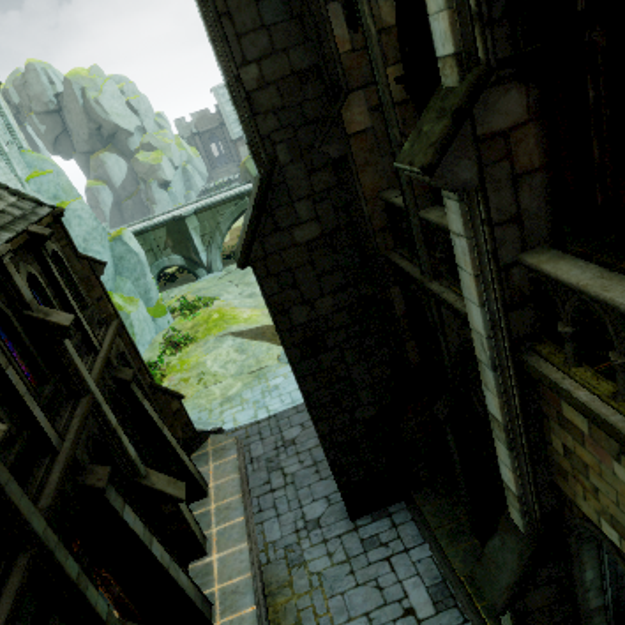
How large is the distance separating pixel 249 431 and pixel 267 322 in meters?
9.87

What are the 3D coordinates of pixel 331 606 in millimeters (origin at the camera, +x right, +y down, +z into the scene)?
(429, 6824, 12351)

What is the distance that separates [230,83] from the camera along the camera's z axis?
1109 cm

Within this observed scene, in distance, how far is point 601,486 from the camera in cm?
634

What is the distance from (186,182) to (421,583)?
2558 inches

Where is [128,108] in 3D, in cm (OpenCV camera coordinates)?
(-2126, -2309, 6934)

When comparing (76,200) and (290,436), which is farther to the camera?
(76,200)

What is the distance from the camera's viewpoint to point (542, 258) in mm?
6217

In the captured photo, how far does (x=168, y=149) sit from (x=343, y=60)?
61.7 meters

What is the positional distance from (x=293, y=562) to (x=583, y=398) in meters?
10.5

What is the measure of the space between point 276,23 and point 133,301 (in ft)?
70.2

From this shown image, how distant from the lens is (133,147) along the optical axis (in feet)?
228

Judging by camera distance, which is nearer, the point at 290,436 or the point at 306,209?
the point at 306,209

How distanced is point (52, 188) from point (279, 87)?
70.9 ft

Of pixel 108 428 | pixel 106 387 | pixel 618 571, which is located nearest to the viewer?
pixel 618 571

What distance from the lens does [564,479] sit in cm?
733

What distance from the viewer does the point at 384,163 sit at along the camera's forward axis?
38.6 ft

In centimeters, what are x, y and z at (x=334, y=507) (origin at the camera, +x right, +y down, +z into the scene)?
(63, 555, 1540)

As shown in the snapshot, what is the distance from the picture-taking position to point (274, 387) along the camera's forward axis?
23244 millimetres

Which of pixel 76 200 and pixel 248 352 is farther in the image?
pixel 76 200

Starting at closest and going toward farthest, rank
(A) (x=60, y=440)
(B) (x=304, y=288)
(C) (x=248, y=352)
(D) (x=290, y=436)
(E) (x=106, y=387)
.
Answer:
(A) (x=60, y=440) < (B) (x=304, y=288) < (E) (x=106, y=387) < (D) (x=290, y=436) < (C) (x=248, y=352)

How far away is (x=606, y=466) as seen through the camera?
239 inches

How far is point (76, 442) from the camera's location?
11.1 m
